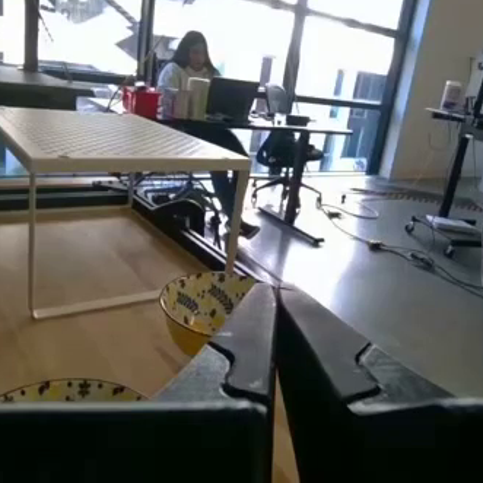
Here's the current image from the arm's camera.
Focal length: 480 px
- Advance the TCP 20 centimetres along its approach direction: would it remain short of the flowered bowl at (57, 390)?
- No.
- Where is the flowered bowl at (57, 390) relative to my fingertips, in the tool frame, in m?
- 0.117 metres to the left, 0.140 metres down, 0.134 metres forward.
